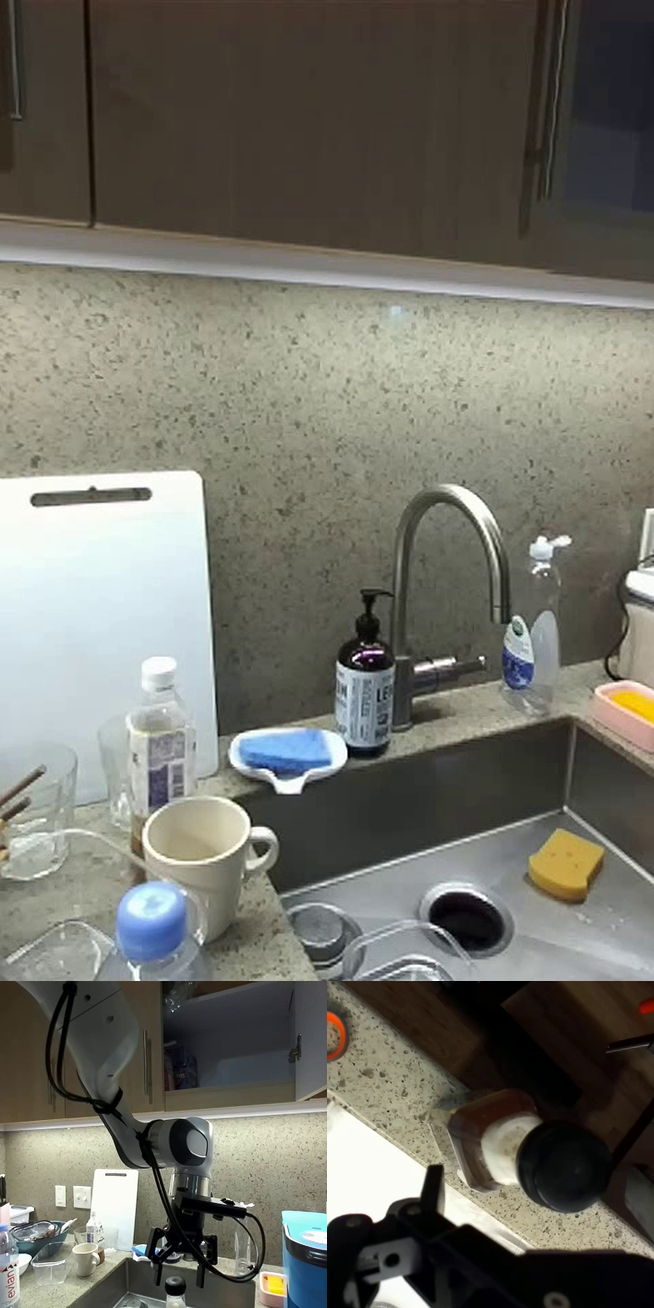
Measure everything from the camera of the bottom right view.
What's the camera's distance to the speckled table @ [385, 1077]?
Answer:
About 0.321 meters.
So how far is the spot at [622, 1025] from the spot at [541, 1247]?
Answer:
About 1.218 meters.
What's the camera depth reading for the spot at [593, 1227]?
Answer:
About 0.414 meters.
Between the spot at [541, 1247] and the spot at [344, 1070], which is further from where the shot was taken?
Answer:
The spot at [541, 1247].
